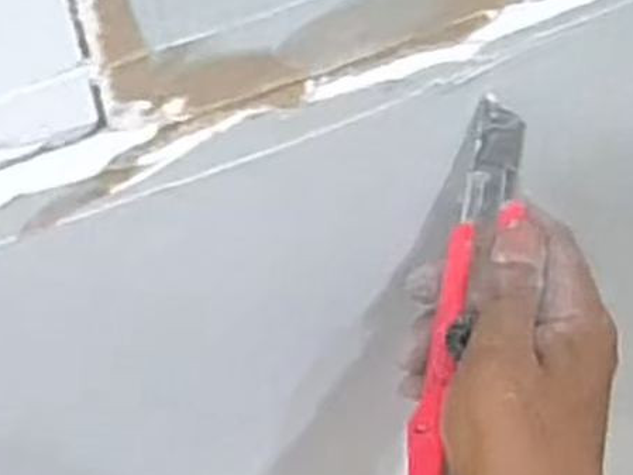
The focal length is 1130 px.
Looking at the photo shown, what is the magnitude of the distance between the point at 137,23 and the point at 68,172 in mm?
56

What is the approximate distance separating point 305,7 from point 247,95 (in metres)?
0.04

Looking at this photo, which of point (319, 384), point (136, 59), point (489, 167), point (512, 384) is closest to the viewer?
point (136, 59)

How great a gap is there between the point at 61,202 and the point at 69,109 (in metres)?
0.03

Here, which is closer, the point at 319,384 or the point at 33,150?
the point at 33,150

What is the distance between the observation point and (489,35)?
16.62 inches

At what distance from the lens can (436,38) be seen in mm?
413

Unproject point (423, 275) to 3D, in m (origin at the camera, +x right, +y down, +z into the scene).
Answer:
(0.044, 0.016, 0.459)

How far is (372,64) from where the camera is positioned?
404 millimetres

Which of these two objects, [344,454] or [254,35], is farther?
[344,454]

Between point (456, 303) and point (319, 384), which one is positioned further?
point (319, 384)

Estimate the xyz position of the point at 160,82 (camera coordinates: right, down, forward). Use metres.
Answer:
(-0.050, -0.050, 0.369)

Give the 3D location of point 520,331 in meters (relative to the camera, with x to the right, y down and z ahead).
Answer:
(0.076, 0.035, 0.417)

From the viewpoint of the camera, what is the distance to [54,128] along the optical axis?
36.3cm

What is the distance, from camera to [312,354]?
492 mm

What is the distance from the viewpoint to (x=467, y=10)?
16.23 inches

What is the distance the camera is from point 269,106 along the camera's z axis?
393 millimetres

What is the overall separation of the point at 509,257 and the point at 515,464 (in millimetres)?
83

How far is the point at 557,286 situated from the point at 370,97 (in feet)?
0.34

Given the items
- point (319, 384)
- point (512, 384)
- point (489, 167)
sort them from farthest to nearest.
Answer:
point (319, 384) > point (489, 167) > point (512, 384)

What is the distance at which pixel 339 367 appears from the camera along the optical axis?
1.619ft

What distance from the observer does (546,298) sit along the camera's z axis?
430mm

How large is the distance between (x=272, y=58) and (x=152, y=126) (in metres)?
0.05
